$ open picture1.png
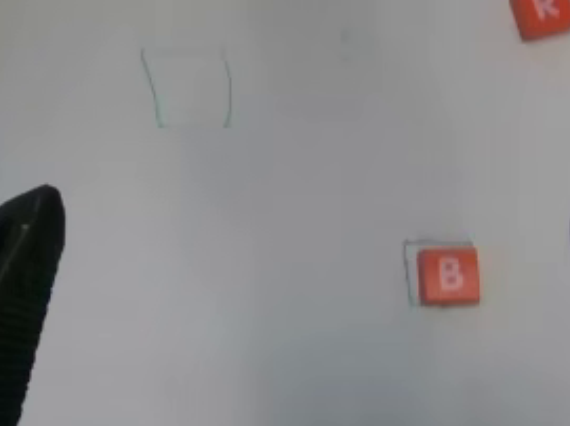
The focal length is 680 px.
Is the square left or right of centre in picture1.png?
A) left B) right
B
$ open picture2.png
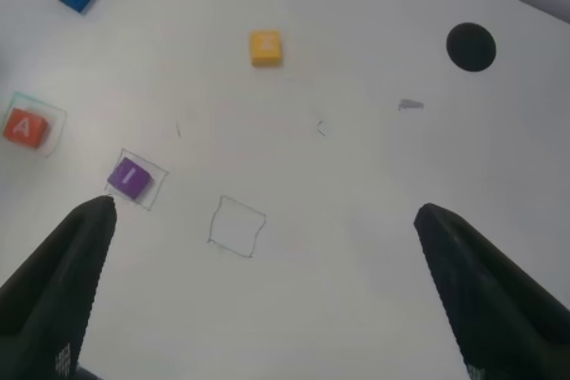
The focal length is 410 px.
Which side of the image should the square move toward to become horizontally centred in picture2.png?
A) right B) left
A
